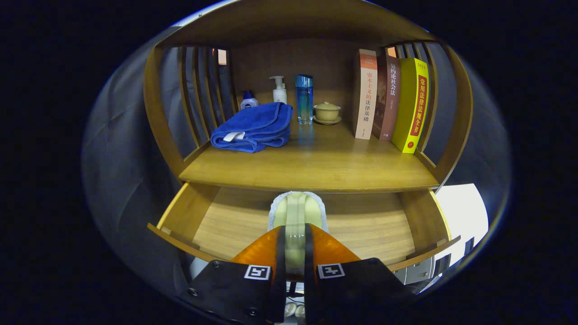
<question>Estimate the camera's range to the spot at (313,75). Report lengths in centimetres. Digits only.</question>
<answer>43.1</answer>
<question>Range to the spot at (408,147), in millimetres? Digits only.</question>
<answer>297</answer>
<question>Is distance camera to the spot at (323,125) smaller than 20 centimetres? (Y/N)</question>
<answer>N</answer>
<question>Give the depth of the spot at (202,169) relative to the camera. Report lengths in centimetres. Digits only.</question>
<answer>30.3</answer>
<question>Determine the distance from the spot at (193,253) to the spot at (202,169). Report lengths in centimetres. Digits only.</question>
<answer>22.2</answer>
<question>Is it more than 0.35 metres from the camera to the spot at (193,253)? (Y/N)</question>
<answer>N</answer>
